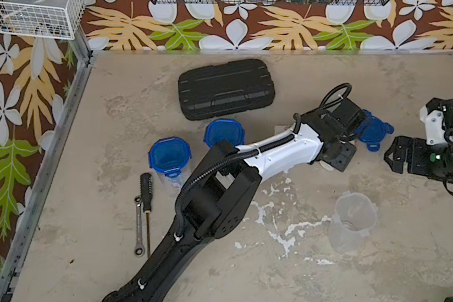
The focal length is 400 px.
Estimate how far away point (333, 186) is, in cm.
95.8
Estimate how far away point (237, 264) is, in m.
0.849
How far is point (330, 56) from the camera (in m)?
1.238
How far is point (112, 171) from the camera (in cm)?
98.3
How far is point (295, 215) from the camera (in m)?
0.915
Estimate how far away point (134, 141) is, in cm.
103.9
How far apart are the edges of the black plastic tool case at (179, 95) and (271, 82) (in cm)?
25.0
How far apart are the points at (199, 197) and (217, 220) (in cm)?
4.8
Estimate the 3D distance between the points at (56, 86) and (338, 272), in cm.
87.2
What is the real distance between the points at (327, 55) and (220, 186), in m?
0.725
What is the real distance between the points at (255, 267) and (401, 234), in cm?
33.0
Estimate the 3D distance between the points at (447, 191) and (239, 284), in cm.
45.0
